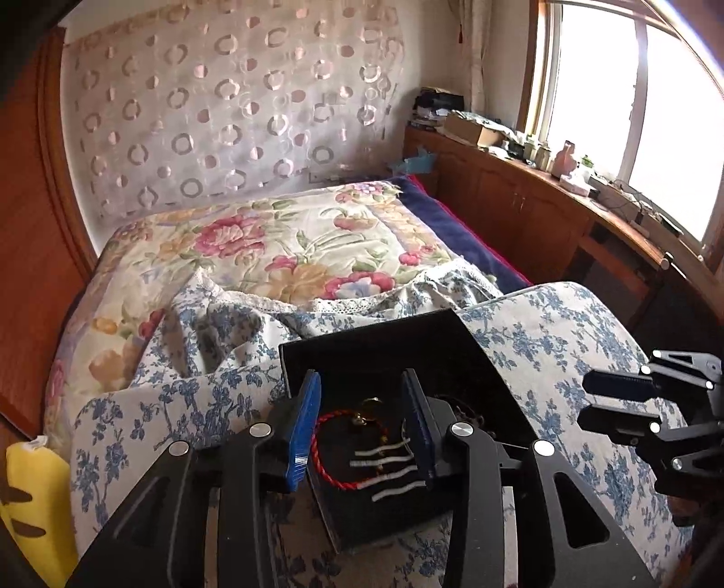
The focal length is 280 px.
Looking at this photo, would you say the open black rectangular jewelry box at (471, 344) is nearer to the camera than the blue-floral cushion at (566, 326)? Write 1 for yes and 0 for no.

1

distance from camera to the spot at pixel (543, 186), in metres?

1.032 m.

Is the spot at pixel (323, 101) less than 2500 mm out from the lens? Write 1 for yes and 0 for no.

1

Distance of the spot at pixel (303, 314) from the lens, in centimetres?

Its depth is about 56.4 cm.

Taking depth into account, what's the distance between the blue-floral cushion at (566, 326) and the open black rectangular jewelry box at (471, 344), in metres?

Looks like 0.198 m.

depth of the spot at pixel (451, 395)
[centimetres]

Maybe 19.8 cm.

